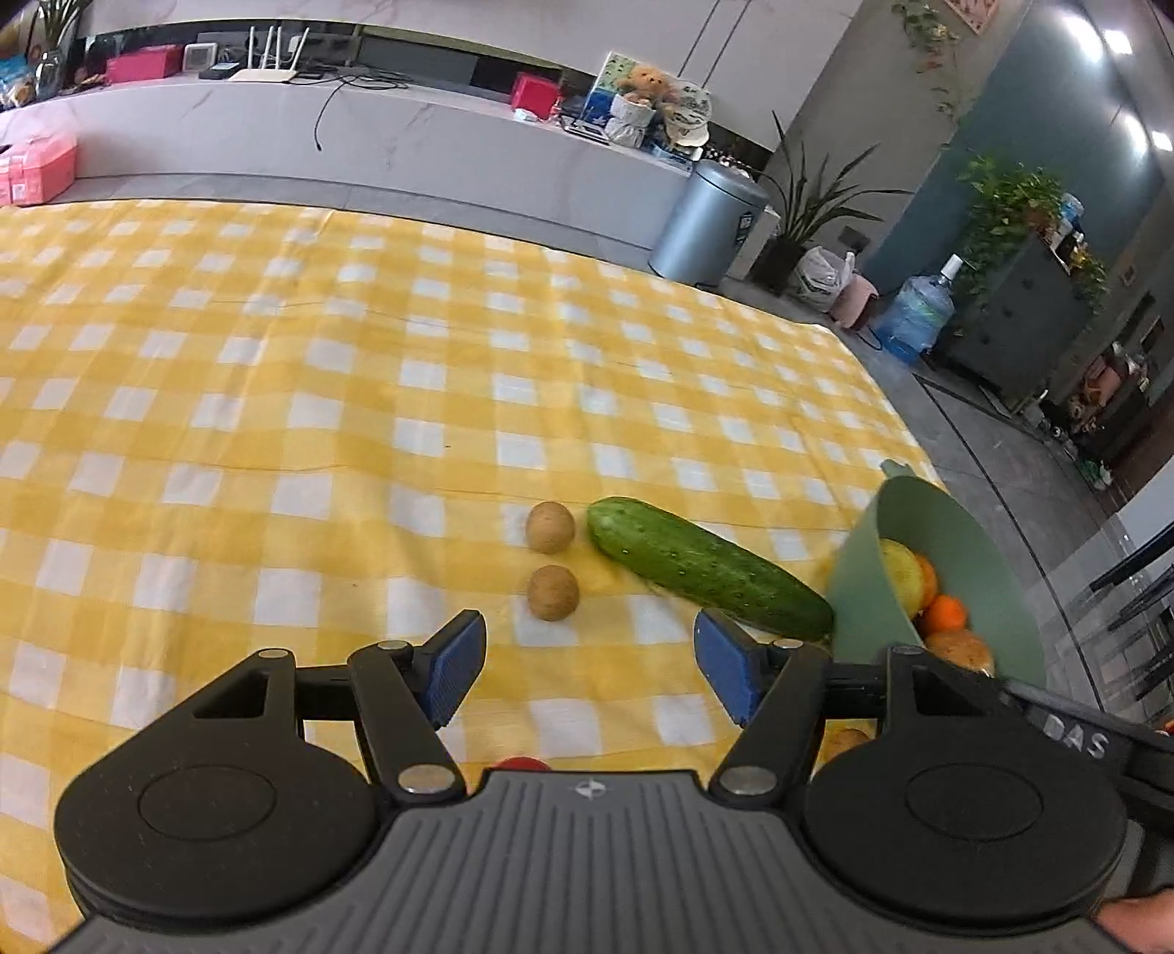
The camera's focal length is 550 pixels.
Q1. With axes x right, y down, z forward, give the vector in centimetres that goes from the camera to the green cucumber.
A1. (6.1, 4.0, 27.9)

